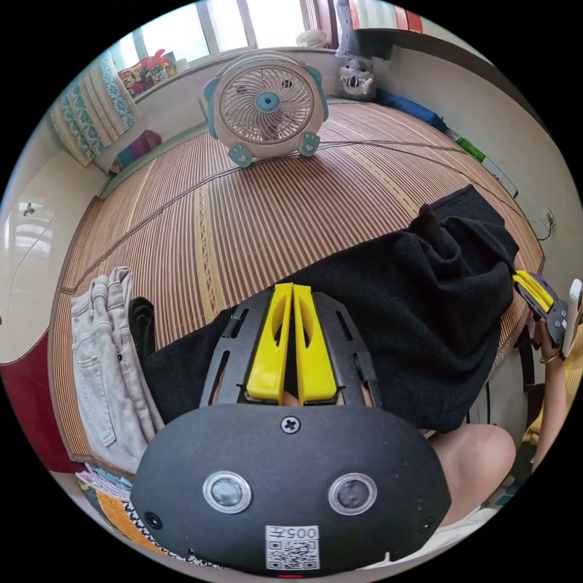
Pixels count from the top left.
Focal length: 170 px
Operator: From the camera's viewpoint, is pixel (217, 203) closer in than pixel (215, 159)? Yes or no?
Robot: Yes
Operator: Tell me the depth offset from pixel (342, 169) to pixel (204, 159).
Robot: 11 centimeters
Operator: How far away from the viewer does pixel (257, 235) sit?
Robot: 30 centimeters
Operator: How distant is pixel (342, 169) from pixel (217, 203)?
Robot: 32 centimeters
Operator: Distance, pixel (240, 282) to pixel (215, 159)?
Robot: 51 centimeters
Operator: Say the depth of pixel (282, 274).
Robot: 27 centimeters
